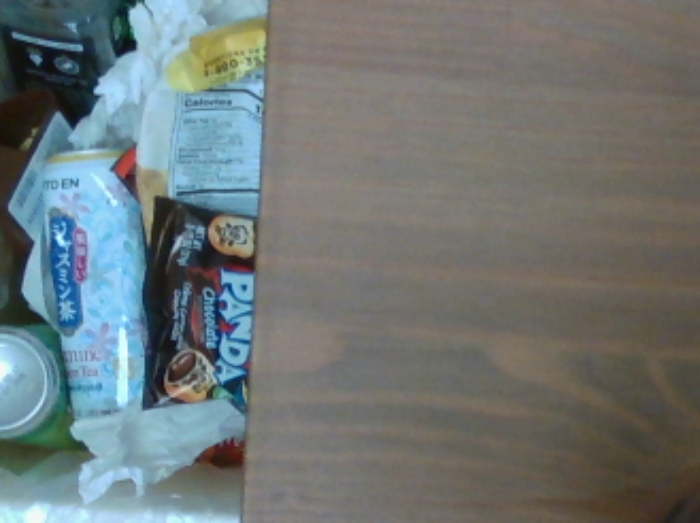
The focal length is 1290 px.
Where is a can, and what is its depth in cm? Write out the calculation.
Location: (94, 228)
Edges: (94, 152), (94, 415)
Apparent size = 415 − 152 = 263 px
Actual size ≈ 13.6 cm
Distance = focal length × actual size ÷ apparent size = 1290 × 13.6 ÷ 263 = 66.7 cm
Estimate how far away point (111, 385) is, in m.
0.673
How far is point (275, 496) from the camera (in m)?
0.236
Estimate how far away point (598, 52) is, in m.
0.227
